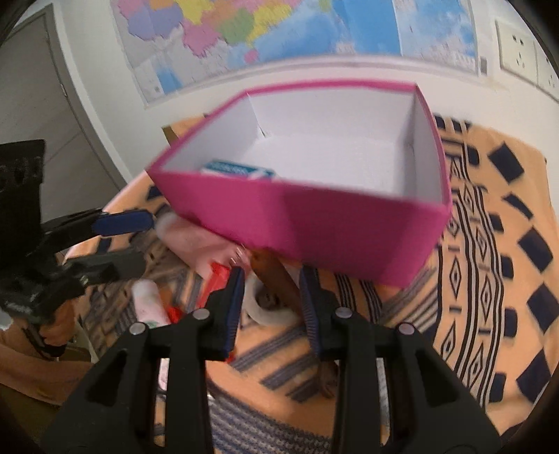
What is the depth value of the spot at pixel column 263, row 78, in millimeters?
Estimated at 357 mm.
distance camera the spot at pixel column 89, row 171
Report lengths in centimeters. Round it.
It's about 98 cm away.
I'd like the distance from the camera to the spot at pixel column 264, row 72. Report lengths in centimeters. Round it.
I'd estimate 35 cm.
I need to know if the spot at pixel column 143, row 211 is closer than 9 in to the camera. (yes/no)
Yes.
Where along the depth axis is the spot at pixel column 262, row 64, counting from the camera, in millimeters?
That's 332 mm.
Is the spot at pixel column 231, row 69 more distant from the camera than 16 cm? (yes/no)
Yes.
